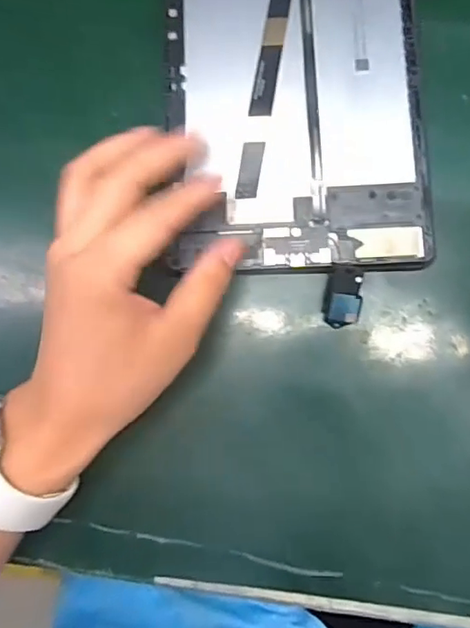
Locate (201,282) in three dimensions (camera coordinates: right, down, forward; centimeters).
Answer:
(-1.7, -1.7, 27.4)

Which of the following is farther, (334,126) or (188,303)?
(334,126)

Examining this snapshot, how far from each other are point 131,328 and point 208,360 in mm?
80

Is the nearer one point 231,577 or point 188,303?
point 188,303

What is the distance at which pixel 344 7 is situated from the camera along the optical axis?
30.0 centimetres

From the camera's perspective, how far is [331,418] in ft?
1.045

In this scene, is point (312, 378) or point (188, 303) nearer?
point (188, 303)

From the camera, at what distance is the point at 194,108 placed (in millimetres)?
308

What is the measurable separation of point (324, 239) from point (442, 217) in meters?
0.077

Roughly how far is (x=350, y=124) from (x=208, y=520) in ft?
0.794

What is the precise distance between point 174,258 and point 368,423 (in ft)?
0.483

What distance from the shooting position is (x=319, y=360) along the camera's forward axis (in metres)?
0.320

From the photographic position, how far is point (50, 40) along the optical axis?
0.387m

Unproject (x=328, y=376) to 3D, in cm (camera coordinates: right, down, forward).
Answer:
(5.6, 3.6, 32.0)

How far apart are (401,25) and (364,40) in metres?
0.024

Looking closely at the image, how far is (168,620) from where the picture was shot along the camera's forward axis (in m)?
0.439

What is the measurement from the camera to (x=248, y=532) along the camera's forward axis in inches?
12.48

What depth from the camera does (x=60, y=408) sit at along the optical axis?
0.850 feet

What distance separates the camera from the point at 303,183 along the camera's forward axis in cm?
29.8

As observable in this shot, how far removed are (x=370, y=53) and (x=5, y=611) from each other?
124.3 cm

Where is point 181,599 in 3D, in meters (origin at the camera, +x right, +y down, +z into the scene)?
(-0.040, 0.214, 0.441)
